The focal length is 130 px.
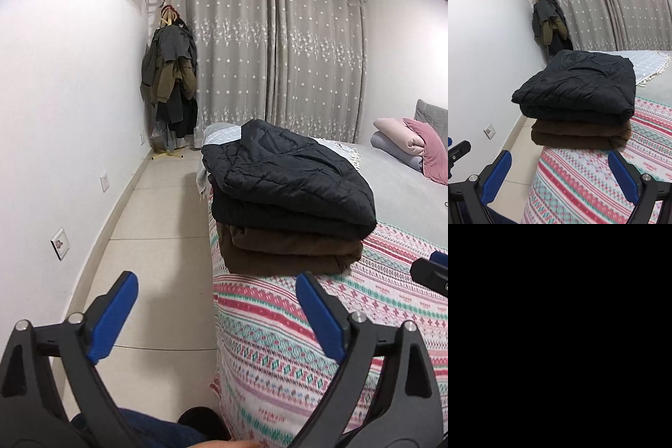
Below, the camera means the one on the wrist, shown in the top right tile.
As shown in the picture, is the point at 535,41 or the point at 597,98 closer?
the point at 597,98

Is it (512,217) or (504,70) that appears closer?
(512,217)

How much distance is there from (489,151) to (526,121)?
1.869 feet

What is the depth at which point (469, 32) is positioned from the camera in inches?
24.79

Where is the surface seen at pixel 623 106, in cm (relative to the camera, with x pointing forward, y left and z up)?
(23.8, -13.0, 1.1)

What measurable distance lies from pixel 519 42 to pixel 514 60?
0.309m

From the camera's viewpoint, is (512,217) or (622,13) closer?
(512,217)

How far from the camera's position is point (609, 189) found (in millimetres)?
225

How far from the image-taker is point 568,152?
0.328m

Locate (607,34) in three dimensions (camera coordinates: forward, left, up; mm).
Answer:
(1790, -820, 1334)

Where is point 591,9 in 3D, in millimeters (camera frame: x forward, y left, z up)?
(1552, -526, 1693)

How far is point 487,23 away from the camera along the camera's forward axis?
0.795 meters

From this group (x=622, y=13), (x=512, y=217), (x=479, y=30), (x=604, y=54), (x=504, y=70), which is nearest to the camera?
(x=604, y=54)

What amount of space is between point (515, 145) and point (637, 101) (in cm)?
98.4

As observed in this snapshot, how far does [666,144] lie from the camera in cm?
26.0

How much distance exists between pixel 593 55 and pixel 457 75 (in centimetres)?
78.0

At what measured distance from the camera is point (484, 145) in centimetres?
75.3

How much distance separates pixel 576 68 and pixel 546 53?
2053mm

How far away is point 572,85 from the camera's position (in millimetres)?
276

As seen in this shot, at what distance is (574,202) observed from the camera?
8.51 inches

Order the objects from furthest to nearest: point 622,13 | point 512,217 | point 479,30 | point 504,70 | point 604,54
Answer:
1. point 622,13
2. point 504,70
3. point 479,30
4. point 512,217
5. point 604,54

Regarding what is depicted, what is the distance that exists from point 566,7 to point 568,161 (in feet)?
7.424

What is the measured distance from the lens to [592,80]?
0.925 ft
